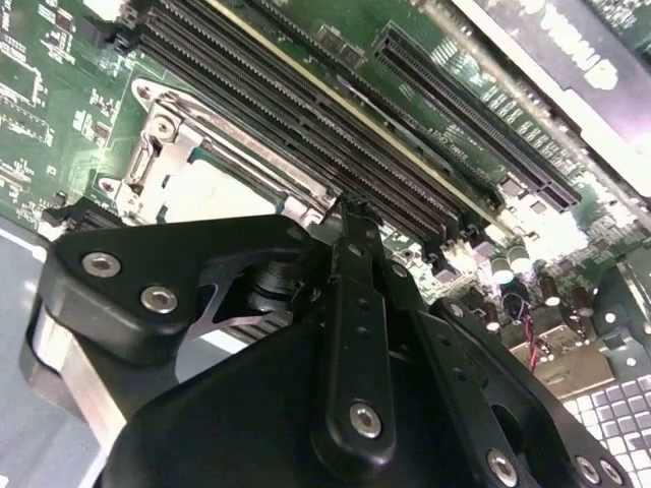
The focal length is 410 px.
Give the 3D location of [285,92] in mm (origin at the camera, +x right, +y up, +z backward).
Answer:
(-13, 52, -139)

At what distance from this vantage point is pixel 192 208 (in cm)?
17.4

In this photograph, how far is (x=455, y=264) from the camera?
158 millimetres

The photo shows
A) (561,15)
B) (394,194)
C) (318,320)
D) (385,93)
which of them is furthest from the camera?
(394,194)

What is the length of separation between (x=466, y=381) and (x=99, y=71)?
0.159 meters

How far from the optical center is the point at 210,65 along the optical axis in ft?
0.450

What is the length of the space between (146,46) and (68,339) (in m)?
0.107

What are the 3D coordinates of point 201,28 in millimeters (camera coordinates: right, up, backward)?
(-39, 69, -129)

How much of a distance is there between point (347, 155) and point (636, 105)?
0.099 metres

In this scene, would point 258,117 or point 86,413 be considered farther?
point 258,117

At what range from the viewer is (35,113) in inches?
6.48

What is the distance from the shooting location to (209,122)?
0.151 m

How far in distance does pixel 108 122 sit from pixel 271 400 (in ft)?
0.473

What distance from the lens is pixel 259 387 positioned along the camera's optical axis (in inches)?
2.66

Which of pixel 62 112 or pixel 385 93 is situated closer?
pixel 385 93

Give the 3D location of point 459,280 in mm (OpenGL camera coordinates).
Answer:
(63, -18, -187)

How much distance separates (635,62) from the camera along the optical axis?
5.9 centimetres

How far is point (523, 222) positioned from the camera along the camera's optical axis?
16.1 centimetres

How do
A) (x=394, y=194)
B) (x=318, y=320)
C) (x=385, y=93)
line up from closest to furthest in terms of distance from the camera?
1. (x=318, y=320)
2. (x=385, y=93)
3. (x=394, y=194)

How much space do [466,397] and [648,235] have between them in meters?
0.132

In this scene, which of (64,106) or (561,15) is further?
(64,106)

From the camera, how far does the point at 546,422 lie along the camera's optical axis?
85 mm

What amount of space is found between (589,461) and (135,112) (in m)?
0.175
